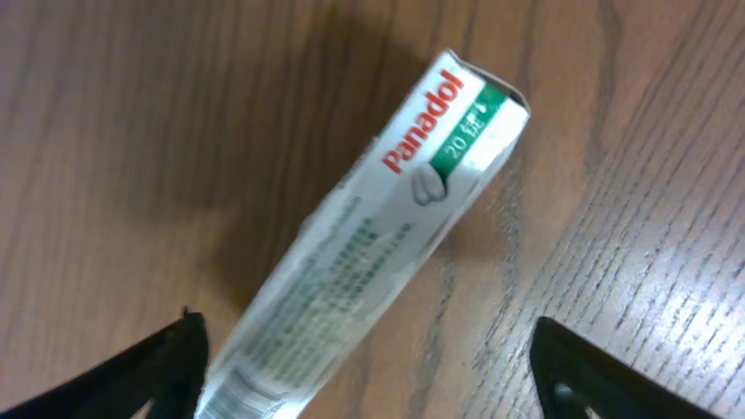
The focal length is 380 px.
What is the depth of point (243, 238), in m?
0.146
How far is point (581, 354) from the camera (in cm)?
7.4
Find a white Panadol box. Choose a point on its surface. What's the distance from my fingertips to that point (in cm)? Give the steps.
Where the fingertips would meet: at (368, 346), depth ~ 9.5 cm
White Panadol box: at (381, 221), depth ~ 8.1 cm
Ahead = object depth - fingertip depth = 8.1 - 9.5 = -1.4 cm
Right of the fingertips ~ 0.3 cm
Down from the fingertips ~ -3.2 cm
Total distance = sqrt(ahead**2 + right**2 + down**2) = sqrt((-1.4)**2 + 0.3**2 + (-3.2)**2) = 3.5 cm
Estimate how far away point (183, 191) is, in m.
0.148
